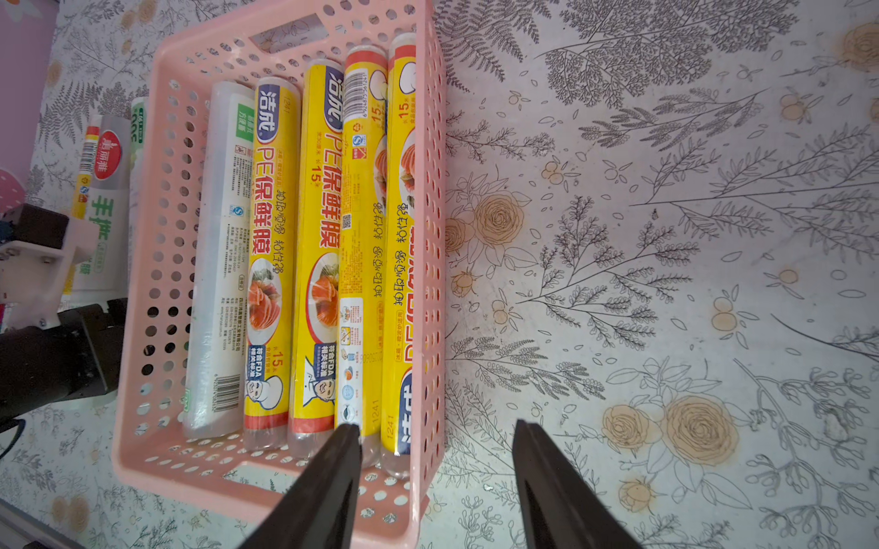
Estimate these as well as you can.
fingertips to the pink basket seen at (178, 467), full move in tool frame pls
left by 0.194 metres, down by 0.142 metres, forward by 0.082 metres
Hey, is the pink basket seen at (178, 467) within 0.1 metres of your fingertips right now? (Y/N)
N
